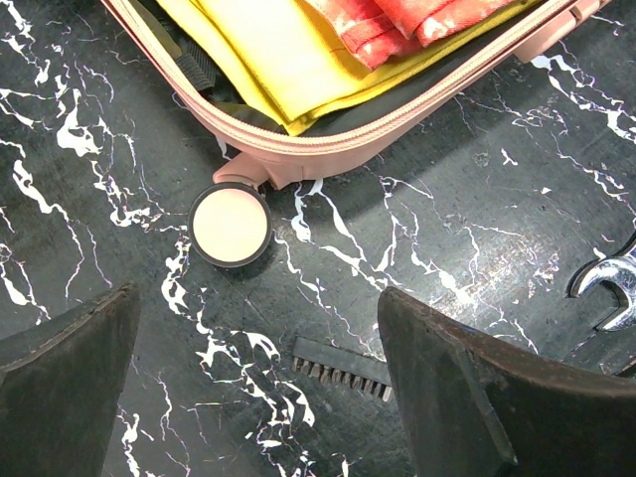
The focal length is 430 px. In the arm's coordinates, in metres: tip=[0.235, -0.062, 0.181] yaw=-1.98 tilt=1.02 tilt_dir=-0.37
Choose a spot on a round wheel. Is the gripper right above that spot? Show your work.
Round wheel: at (229, 213)
Going straight down, the gripper lands at: (273, 299)
Gap right in the image ≈ -0.026 m
Gap up in the image ≈ 0.053 m
Image right, in the arm's axes = (cos(yaw), sin(yaw)) = (cos(-1.98), sin(-1.98)) = (-0.398, -0.917)
Image up, in the arm's axes = (-sin(yaw), cos(yaw)) = (0.917, -0.398)
Move = gap right · image right + gap up · image up = -0.026 · (-0.398, -0.917) + 0.053 · (0.917, -0.398) = (0.059, 0.003) m
Target = tip + move = (0.235, -0.062) + (0.059, 0.003) = (0.294, -0.059) m
Length of the move = √(0.059² + 0.003²) = 0.059 m
Lined up (within 0.02 m)? 0.059 ≥ 0.02, so no
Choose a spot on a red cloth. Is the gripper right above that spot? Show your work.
Red cloth: at (384, 29)
Going straight down, the gripper lands at: (273, 299)
Gap right in the image ≈ 0.069 m
Gap up in the image ≈ 0.162 m
Image right, in the arm's axes = (cos(yaw), sin(yaw)) = (cos(-1.98), sin(-1.98)) = (-0.398, -0.917)
Image up, in the arm's axes = (-sin(yaw), cos(yaw)) = (0.917, -0.398)
Move = gap right · image right + gap up · image up = 0.069 · (-0.398, -0.917) + 0.162 · (0.917, -0.398) = (0.121, -0.128) m
Target = tip + move = (0.235, -0.062) + (0.121, -0.128) = (0.356, -0.190) m
Length of the move = √(0.121² + (-0.128)²) = 0.176 m
Lined up (within 0.02 m)? 0.176 ≥ 0.02, so no
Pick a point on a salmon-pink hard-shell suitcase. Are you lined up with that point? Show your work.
Salmon-pink hard-shell suitcase: at (281, 159)
Going straight down, the gripper lands at: (273, 299)
Gap right in the image ≈ 0.008 m
Gap up in the image ≈ 0.070 m
Image right, in the arm's axes = (cos(yaw), sin(yaw)) = (cos(-1.98), sin(-1.98)) = (-0.398, -0.917)
Image up, in the arm's axes = (-sin(yaw), cos(yaw)) = (0.917, -0.398)
Move = gap right · image right + gap up · image up = 0.008 · (-0.398, -0.917) + 0.070 · (0.917, -0.398) = (0.061, -0.035) m
Target = tip + move = (0.235, -0.062) + (0.061, -0.035) = (0.296, -0.097) m
Length of the move = √(0.061² + (-0.035)²) = 0.070 m
Lined up (within 0.02 m)? 0.070 ≥ 0.02, so no
